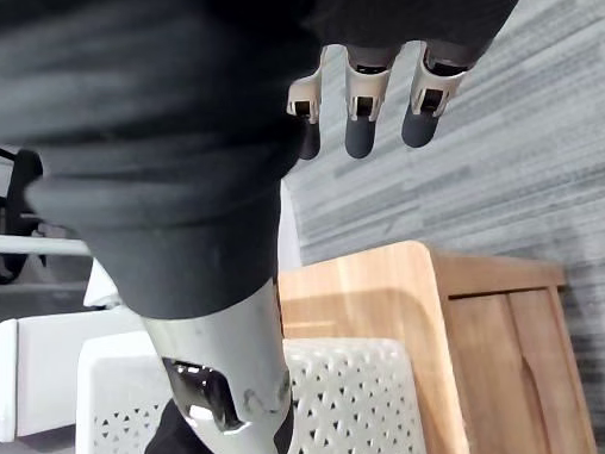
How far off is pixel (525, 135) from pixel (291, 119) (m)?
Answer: roughly 0.634m
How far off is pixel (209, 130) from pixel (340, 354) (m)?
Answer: roughly 0.206m
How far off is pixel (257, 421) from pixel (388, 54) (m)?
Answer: roughly 0.113m
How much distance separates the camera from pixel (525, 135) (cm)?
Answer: Approximately 56.8cm.
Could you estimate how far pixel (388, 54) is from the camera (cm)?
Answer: About 11.6cm.
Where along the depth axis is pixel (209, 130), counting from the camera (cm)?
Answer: Roughly 5.2cm from the viewpoint.
